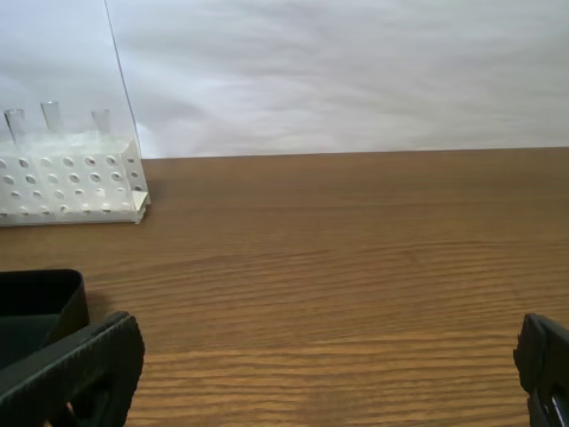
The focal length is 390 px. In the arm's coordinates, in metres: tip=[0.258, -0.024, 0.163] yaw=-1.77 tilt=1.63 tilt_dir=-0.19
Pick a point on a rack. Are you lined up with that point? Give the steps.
Rack: pixel (52, 184)
Going straight down, the gripper lands: below the picture
Gap right in the picture ~ -0.318 m
Gap up in the picture ~ 0.283 m
Picture right, in the arm's axes = (cos(yaw), sin(yaw)) = (cos(-1.77), sin(-1.77)) = (-0.198, -0.980)
Picture up, in the arm's axes = (-sin(yaw), cos(yaw)) = (0.980, -0.198)
Move = gap right * picture right + gap up * picture up = -0.318 * (-0.198, -0.980) + 0.283 * (0.980, -0.198) = (0.340, 0.256) m
Goal = tip + move = (0.258, -0.024) + (0.340, 0.256) = (0.598, 0.232) m
Length of the move = sqrt(0.340**2 + 0.256**2) = 0.426 m
Lined up (within 0.02 m)? 0.426 >= 0.02, so no
